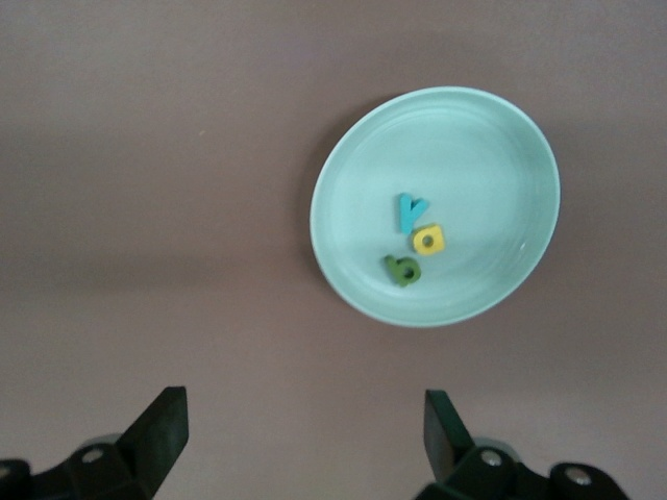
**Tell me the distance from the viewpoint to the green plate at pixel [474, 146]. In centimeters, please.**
~31.4 cm.

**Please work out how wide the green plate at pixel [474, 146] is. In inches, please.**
~7.8 in.

